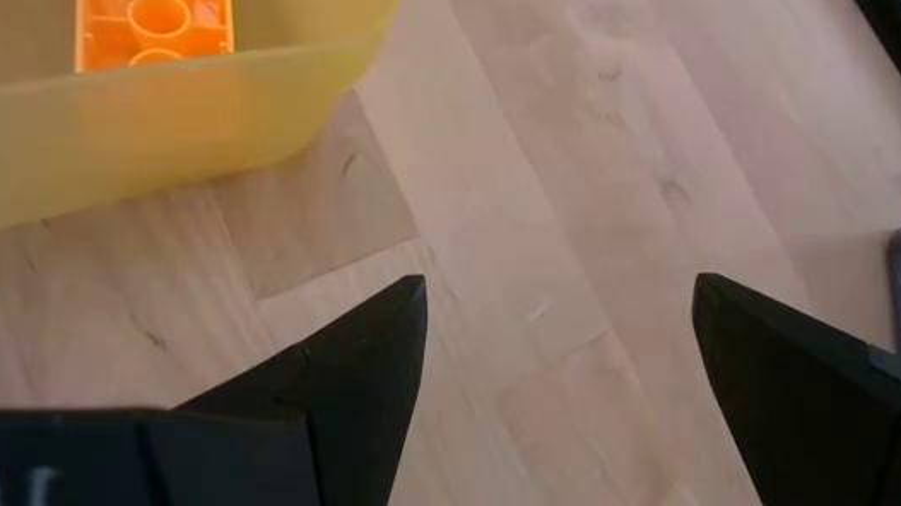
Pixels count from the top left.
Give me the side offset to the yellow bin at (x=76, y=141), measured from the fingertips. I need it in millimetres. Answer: 83 to the left
